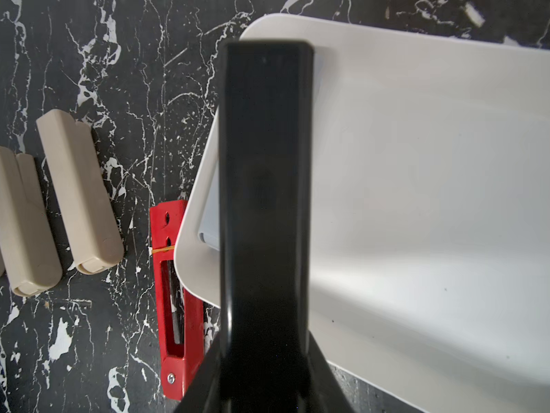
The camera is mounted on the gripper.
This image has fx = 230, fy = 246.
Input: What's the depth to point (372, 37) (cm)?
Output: ~14 centimeters
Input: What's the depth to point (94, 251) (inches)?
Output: ~8 inches
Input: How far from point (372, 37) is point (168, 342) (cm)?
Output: ~25 centimeters
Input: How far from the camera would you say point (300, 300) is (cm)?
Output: ~6 centimeters
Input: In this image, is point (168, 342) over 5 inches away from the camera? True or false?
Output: true
